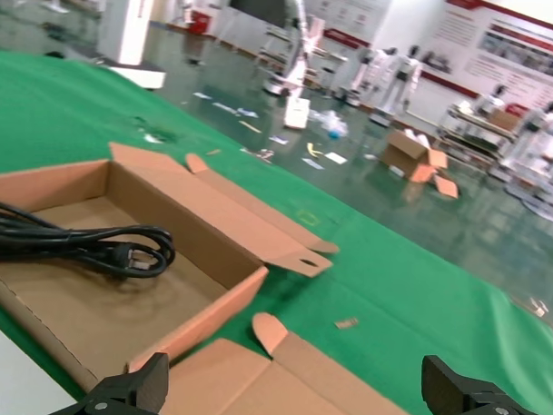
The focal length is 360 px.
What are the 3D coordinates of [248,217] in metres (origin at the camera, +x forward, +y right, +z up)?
(0.517, -0.041, -0.015)

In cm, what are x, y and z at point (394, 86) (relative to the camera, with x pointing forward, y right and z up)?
(684.8, 226.7, 232.1)

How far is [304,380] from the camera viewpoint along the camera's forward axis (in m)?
0.313

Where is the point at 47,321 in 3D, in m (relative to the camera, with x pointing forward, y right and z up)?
(0.277, -0.182, -0.090)

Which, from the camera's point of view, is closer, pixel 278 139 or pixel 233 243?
pixel 233 243

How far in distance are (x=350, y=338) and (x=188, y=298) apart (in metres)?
0.181

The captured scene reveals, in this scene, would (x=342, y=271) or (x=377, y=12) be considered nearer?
(x=342, y=271)

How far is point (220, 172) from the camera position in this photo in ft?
2.132

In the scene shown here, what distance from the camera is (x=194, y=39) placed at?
749.5 centimetres

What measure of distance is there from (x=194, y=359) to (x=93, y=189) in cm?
26.4

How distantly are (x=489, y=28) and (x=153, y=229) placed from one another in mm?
7536

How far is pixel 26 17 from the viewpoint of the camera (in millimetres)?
4198

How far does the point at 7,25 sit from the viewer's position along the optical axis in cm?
364.9

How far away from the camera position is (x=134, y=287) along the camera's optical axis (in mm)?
342

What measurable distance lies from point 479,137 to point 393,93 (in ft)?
5.757

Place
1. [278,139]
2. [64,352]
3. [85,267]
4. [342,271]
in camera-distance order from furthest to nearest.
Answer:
[278,139] > [342,271] > [85,267] > [64,352]

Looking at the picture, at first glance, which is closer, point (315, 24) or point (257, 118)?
point (257, 118)

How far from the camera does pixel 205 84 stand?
15.282 feet

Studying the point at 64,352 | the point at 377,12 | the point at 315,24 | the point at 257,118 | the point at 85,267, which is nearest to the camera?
the point at 64,352

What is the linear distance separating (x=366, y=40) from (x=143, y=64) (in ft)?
17.210

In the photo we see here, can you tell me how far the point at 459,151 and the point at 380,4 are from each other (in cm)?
311.0

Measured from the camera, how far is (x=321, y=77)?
7365 mm

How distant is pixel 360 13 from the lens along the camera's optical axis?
22.484 ft
